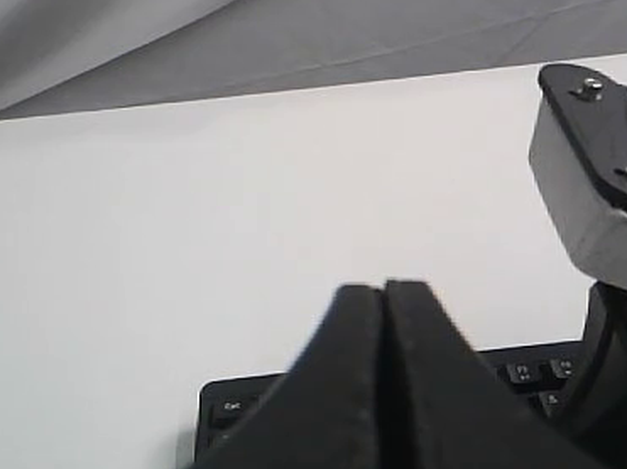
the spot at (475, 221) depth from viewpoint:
475 millimeters
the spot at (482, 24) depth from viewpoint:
1042 millimeters
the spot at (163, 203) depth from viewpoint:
520 millimeters
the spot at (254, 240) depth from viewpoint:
481 millimeters
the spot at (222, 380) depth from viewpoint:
371 millimeters
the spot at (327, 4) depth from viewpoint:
993 millimeters
